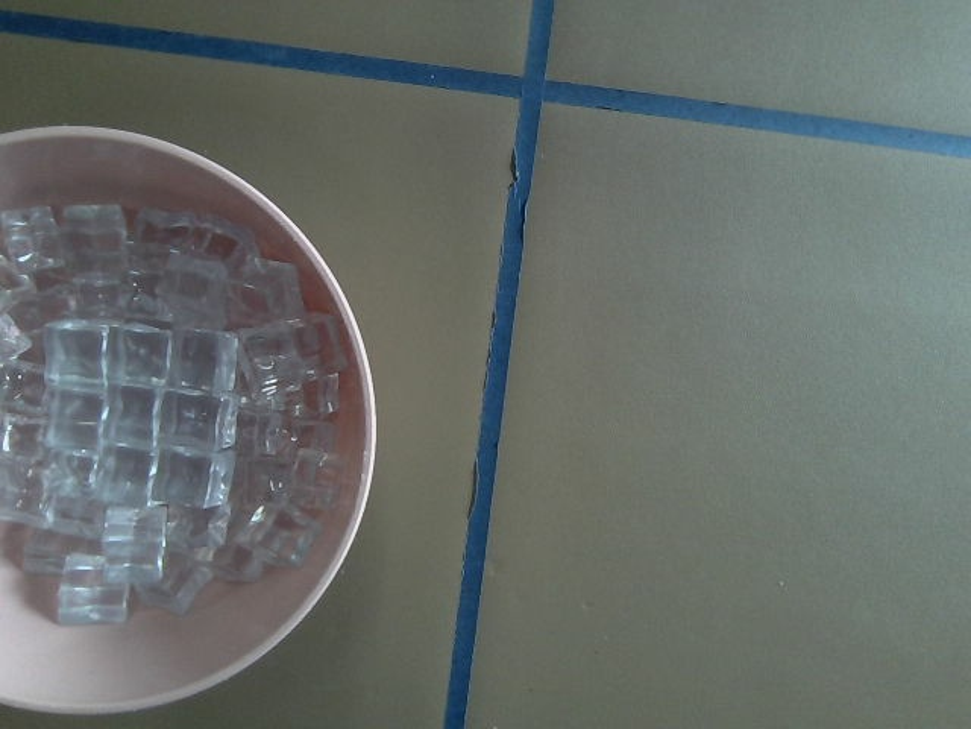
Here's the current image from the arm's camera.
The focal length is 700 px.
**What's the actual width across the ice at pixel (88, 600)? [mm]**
Maybe 27 millimetres.

